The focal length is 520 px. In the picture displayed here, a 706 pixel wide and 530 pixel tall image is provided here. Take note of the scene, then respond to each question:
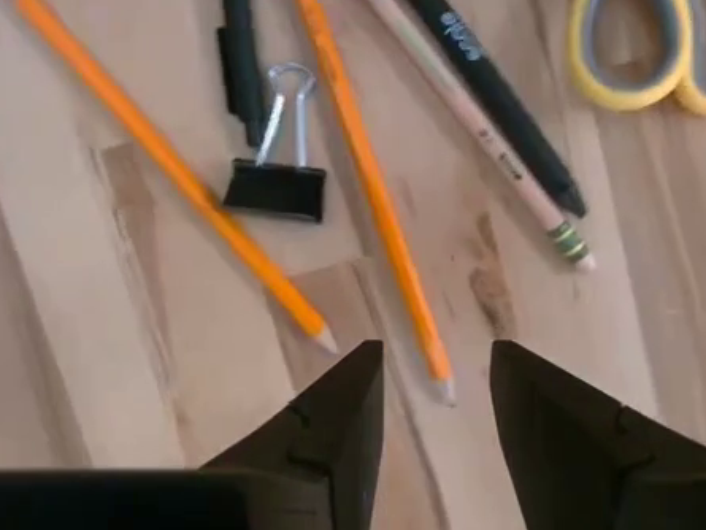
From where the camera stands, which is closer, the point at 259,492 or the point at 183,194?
the point at 259,492

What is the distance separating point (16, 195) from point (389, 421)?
0.521 feet

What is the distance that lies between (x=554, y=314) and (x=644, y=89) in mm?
79

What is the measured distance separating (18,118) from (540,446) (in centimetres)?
20.4

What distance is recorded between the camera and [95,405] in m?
0.204

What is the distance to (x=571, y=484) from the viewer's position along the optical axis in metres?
0.067

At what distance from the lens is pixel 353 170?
18.1 centimetres

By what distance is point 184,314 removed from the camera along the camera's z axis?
195 mm

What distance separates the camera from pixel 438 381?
7.35 inches

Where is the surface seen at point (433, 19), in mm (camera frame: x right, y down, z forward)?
(27, -80, 169)

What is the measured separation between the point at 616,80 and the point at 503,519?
0.542 ft

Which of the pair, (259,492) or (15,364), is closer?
(259,492)

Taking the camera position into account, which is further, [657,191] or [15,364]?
[15,364]

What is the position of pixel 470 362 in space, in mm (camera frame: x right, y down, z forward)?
(43, 36, 186)

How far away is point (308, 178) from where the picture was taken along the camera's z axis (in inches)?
7.11

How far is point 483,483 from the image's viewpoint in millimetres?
192

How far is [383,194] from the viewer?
17.8cm
